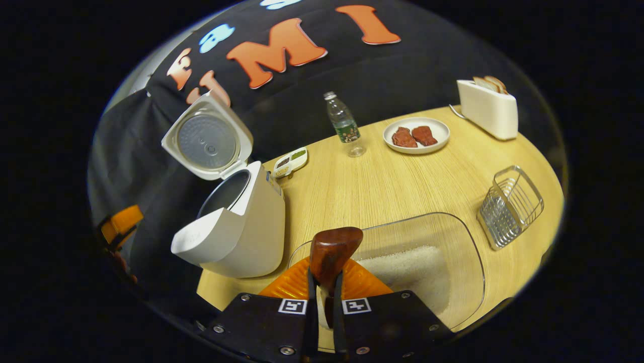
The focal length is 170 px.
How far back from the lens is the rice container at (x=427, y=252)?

roughly 0.187 meters

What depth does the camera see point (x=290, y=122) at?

roughly 0.658 meters

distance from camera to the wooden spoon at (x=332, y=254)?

roughly 0.087 meters

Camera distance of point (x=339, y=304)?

roughly 0.065 meters

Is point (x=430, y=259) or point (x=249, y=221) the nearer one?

point (x=430, y=259)

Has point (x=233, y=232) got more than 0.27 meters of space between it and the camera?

no

